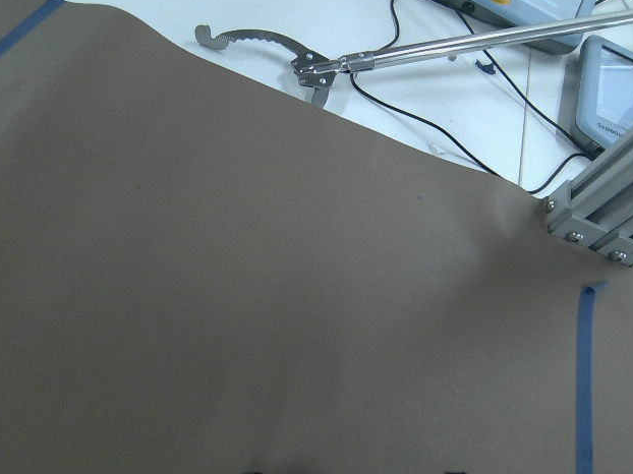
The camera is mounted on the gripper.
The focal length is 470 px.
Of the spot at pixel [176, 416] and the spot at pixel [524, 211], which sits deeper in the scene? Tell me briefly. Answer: I'd go with the spot at pixel [524, 211].
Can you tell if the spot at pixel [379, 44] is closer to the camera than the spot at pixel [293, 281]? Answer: No.
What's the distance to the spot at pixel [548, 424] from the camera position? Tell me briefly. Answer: Approximately 25 cm.
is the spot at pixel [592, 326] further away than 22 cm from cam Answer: Yes.
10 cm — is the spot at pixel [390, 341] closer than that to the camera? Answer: No.
